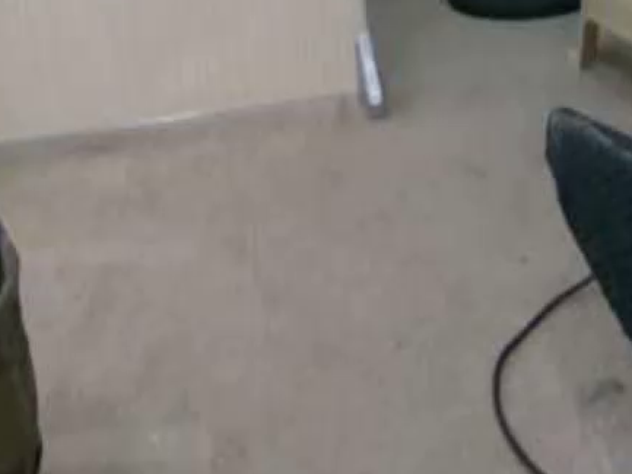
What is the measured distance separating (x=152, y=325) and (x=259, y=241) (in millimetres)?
225

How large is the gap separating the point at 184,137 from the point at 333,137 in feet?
1.044

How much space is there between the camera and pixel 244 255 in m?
1.136

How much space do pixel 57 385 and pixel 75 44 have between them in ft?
2.518

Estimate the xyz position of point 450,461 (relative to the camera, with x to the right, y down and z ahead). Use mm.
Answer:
(134, 171, 786)

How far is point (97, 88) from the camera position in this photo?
154.3cm

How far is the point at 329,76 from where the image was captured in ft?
5.158

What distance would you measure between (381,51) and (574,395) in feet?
3.463

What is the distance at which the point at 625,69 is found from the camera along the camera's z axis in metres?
1.538

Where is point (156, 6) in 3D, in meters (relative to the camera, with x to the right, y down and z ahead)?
(-0.343, -0.376, 1.491)

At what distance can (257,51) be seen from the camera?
5.054 feet

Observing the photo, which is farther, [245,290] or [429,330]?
[245,290]

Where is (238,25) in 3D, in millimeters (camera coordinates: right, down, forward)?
(-167, -346, 1519)

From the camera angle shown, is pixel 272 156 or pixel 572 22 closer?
pixel 272 156

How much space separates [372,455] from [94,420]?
1.117 ft

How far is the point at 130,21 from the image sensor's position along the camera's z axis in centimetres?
149.7

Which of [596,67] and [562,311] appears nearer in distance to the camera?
[562,311]

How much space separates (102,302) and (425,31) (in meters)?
1.107

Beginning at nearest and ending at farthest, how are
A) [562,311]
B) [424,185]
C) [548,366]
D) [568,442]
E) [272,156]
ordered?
[568,442], [548,366], [562,311], [424,185], [272,156]

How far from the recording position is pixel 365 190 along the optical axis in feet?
4.133

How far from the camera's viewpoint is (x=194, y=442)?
0.832m

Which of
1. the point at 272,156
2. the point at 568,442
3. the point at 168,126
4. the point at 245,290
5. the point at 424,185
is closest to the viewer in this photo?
the point at 568,442

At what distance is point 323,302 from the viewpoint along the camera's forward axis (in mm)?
1026
